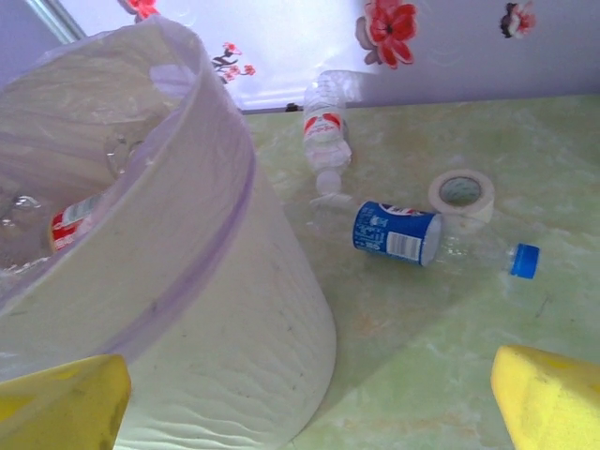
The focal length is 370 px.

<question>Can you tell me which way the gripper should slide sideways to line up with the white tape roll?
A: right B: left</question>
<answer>A</answer>
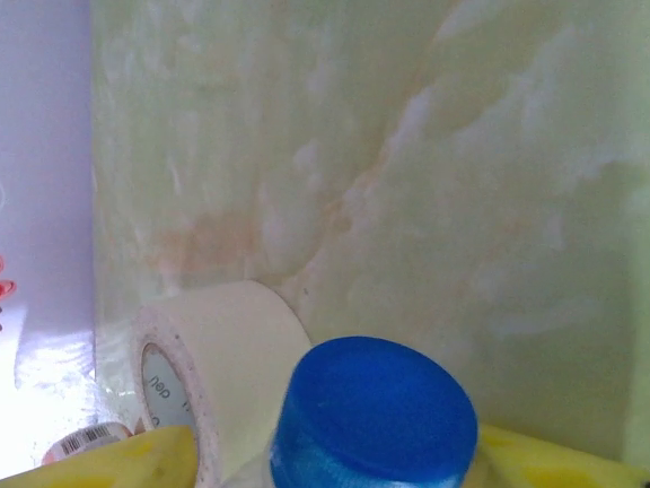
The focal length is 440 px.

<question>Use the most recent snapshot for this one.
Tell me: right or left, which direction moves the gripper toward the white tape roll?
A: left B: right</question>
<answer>A</answer>
